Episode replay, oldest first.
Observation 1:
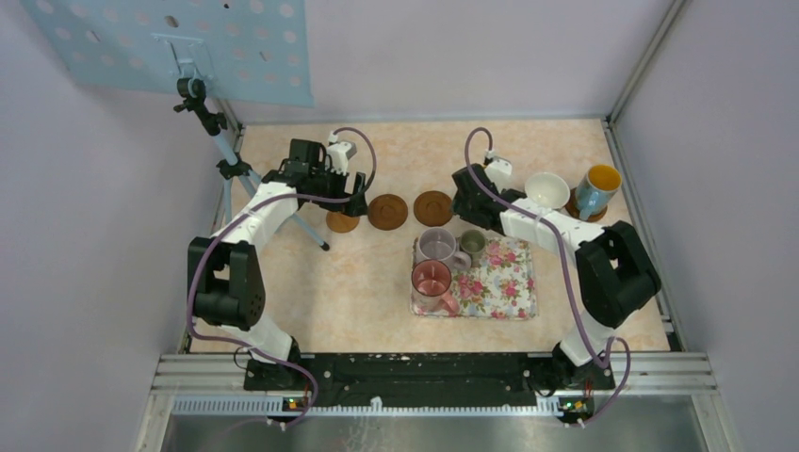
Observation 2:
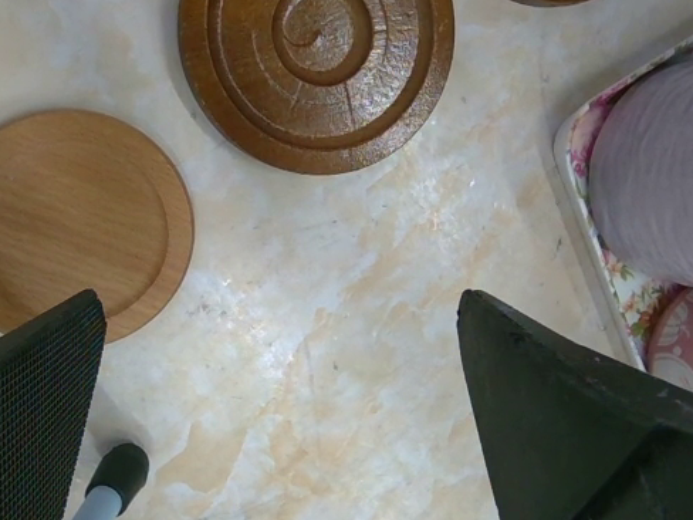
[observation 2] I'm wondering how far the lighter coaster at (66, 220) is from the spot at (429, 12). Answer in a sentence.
The distance is about 0.163 metres.
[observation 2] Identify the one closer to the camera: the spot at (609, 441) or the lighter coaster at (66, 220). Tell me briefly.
The spot at (609, 441), by the look of it.
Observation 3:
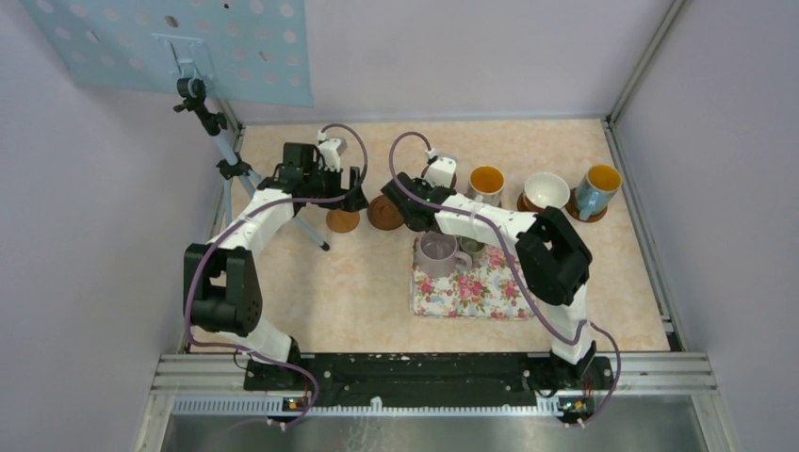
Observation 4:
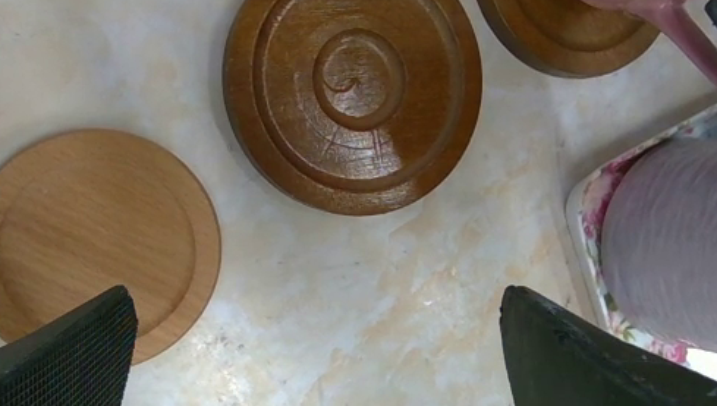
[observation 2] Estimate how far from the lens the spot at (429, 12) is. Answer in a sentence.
It's roughly 0.245 metres from the lens.
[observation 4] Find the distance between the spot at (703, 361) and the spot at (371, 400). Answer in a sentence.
I get 0.191 metres.
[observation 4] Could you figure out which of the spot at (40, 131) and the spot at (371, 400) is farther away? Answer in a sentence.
The more distant is the spot at (371, 400).
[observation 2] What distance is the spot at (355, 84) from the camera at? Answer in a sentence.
The depth is 0.242 metres.
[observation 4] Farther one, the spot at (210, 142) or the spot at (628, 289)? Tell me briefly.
Looks like the spot at (628, 289).
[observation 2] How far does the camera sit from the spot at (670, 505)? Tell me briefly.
Maybe 0.075 metres.
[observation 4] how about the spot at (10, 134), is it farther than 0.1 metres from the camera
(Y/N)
Y
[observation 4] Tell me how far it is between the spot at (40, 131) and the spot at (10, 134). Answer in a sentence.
It comes to 0.010 metres.
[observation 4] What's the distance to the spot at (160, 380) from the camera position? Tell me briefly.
Estimated at 0.244 metres.
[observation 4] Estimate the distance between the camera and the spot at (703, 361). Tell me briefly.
0.347 metres from the camera.
